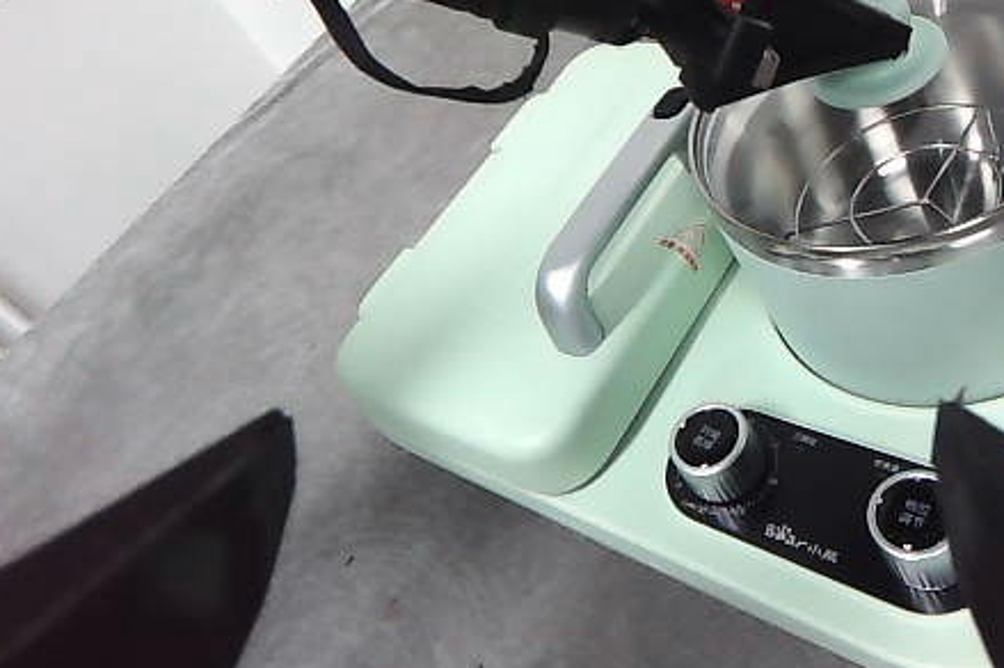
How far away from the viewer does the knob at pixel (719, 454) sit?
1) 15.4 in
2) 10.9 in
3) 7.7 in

1

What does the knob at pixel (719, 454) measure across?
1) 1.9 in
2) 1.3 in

2

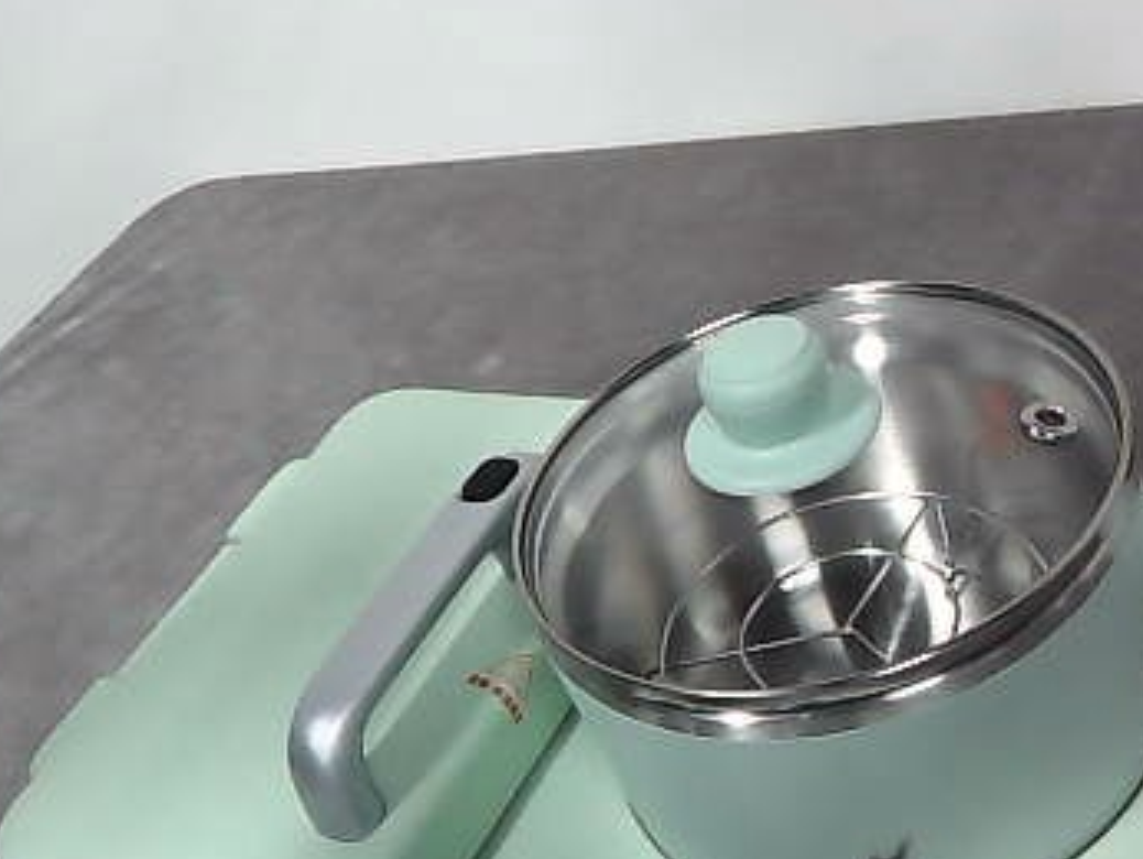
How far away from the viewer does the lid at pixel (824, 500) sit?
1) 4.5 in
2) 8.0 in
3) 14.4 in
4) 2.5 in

3

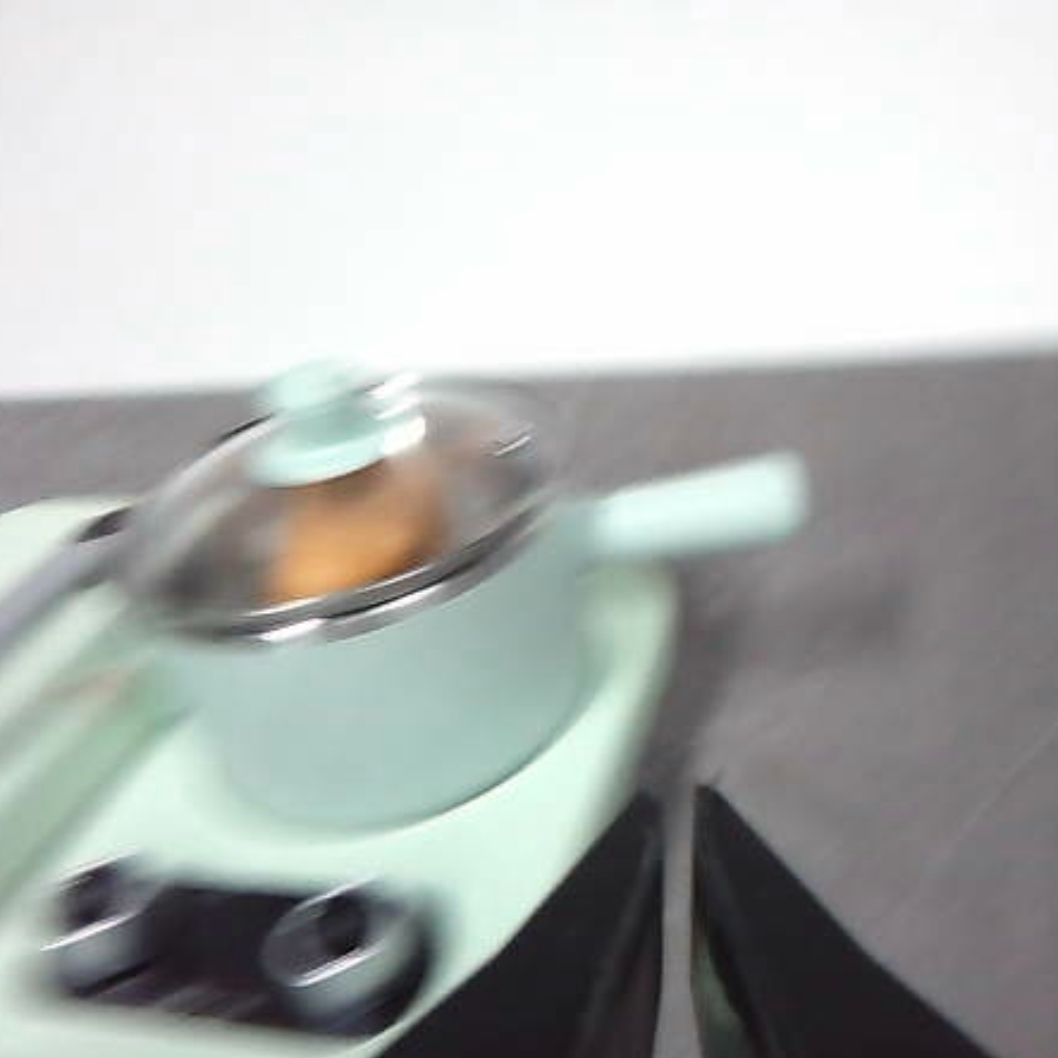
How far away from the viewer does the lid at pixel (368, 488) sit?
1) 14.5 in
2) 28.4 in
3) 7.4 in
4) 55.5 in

1

